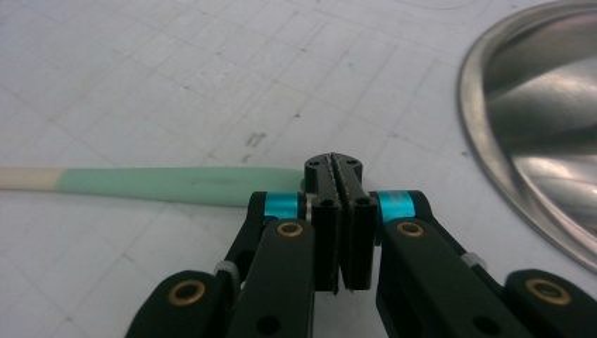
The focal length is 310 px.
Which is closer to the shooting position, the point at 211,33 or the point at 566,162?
the point at 566,162

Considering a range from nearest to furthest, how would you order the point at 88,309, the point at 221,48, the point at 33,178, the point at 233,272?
1. the point at 233,272
2. the point at 88,309
3. the point at 33,178
4. the point at 221,48

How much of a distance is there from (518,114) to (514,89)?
0.53 inches

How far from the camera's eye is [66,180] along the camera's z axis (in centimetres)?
12.4

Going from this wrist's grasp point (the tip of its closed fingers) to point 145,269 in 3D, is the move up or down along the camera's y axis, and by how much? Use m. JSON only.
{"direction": "down", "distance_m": 0.026}

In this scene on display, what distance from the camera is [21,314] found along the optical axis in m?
0.101

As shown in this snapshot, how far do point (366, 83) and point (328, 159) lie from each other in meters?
0.055

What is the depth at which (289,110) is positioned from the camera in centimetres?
13.3

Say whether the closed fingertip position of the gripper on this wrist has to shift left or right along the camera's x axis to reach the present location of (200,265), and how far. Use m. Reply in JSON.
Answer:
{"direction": "left", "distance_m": 0.042}

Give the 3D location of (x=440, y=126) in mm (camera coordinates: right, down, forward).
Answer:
(58, -18, 124)

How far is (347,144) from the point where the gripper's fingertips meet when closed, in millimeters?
24

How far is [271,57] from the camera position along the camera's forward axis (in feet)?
0.493

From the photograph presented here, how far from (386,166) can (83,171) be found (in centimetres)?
12.3

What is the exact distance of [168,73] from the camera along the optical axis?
15.0cm

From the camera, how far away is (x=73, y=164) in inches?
5.04

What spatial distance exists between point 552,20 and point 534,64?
0.110 feet

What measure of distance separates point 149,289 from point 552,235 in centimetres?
13.4

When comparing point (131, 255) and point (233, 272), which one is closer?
point (233, 272)

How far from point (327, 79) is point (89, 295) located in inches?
4.90

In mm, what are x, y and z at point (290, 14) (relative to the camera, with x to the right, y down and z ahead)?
(-4, -84, 165)

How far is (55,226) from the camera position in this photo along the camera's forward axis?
115 millimetres

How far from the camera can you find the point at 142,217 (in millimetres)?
114

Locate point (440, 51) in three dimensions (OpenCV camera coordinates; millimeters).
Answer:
(67, -56, 144)

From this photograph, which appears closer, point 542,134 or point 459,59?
point 542,134

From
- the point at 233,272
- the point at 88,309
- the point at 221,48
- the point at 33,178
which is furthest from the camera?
the point at 221,48

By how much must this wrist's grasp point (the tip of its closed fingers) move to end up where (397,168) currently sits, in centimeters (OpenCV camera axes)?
(2.9, -0.9, 0.4)

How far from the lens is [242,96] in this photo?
0.457 feet
